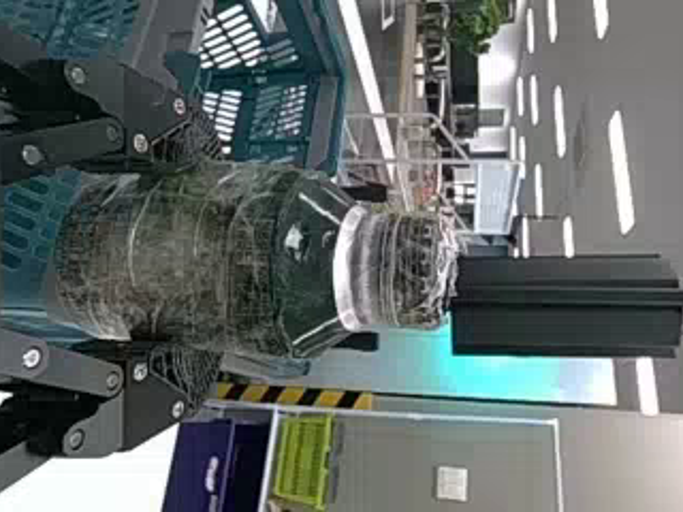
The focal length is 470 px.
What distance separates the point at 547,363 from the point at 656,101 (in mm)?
2924

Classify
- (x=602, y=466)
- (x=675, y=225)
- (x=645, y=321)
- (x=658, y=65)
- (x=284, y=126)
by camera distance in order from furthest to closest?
(x=658, y=65) → (x=675, y=225) → (x=602, y=466) → (x=645, y=321) → (x=284, y=126)

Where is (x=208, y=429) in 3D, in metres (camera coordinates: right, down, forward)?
(-0.472, 0.623, 1.708)

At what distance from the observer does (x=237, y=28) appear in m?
0.623

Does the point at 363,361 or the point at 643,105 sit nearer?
the point at 363,361

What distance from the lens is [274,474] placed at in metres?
1.849

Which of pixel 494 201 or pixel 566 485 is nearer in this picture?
pixel 566 485

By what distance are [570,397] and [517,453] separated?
338 millimetres

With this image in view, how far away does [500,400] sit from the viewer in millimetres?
2021

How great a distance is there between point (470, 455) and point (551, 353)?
74.6cm

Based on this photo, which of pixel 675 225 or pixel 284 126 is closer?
pixel 284 126

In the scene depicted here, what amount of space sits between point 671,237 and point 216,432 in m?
3.338

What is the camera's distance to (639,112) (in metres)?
3.938

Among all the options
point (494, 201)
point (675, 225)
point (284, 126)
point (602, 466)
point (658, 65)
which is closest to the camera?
point (284, 126)

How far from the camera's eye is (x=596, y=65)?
17.408ft

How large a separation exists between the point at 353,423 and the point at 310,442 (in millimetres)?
333

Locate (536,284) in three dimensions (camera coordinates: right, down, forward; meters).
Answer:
(0.616, 0.091, 1.408)

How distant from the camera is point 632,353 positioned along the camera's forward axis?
1.390 meters

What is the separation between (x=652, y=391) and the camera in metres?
3.320

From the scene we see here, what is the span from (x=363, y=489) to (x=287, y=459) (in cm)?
41.2

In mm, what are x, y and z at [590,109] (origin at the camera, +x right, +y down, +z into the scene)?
(3108, -1832, 5489)

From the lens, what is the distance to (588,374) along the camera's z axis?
1.958 meters

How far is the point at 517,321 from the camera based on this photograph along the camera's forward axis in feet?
4.730
